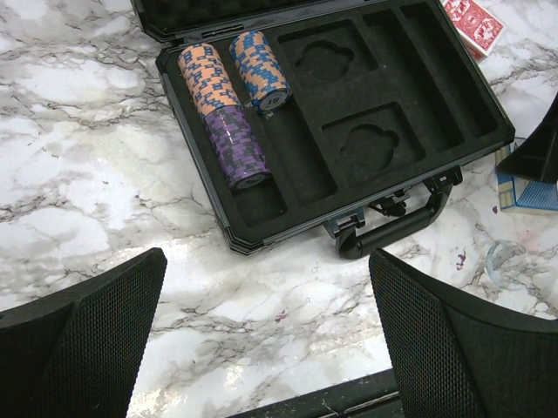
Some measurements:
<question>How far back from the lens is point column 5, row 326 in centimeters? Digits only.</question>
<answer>6.9</answer>
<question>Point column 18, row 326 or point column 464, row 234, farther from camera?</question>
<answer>point column 464, row 234</answer>
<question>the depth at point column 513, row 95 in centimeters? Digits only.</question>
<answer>45.9</answer>
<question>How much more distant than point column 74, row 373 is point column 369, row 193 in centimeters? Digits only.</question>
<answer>23.4</answer>
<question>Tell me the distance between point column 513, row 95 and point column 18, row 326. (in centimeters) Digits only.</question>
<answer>56.7</answer>
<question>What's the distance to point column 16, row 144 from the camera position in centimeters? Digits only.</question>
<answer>32.6</answer>
